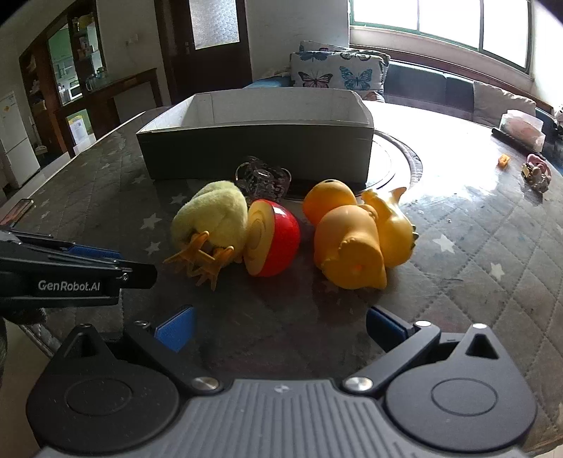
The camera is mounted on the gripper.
[request] I want to know how far the point at 409,192 is from the camera. Measure in millimeters.
[reply] Roughly 250 mm.
[request] What's the camera depth reading for the point at 364,331, in millimeters?
[reply] Roughly 149 mm.
[request] Estimate the distance between the camera and the point at 77,168. Measure in millimeters.
[reply] Roughly 403 mm.
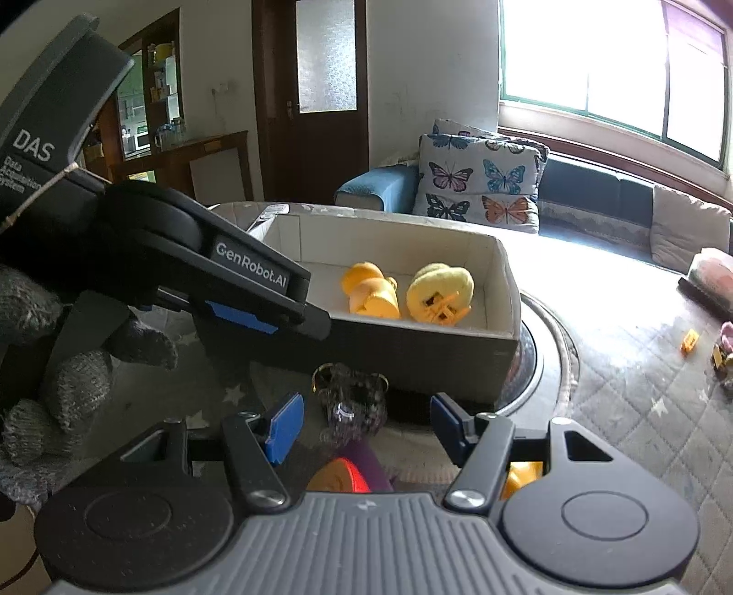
[request] I want to know how far the point at 639,354 is from the camera. Measure in millimeters.
[reply] Roughly 285 mm.
[request] What's the camera depth reading for the point at 494,166, in millimeters?
[reply] Roughly 1407 mm.
[request] Estimate the distance between the camera and the point at 387,498. Measure in millimeters.
[reply] Roughly 57 mm.
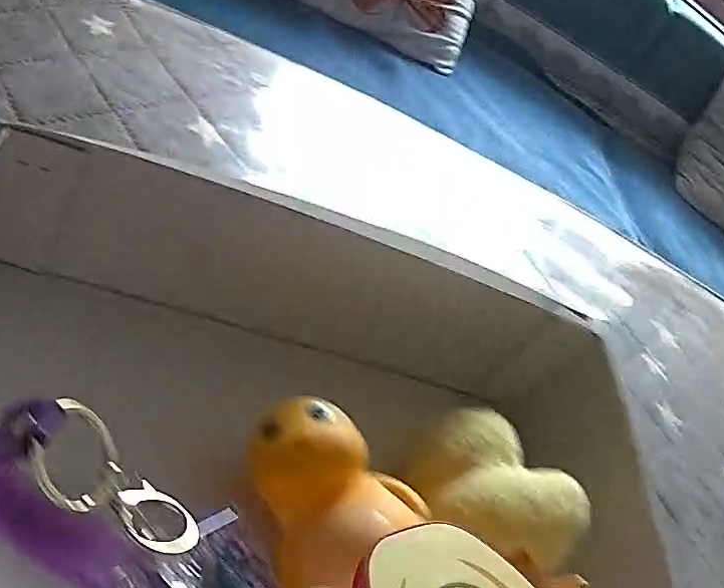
[request] I want to know how far the point at 702,336 is from the camera. Measure in millimeters.
[reply] Roughly 559 mm.
[request] What's the camera depth reading for the point at 354,244, in millimeters?
[reply] Roughly 287 mm.
[request] Estimate the distance between the camera and the point at 29,500. Measure in millimeters.
[reply] Roughly 197 mm.
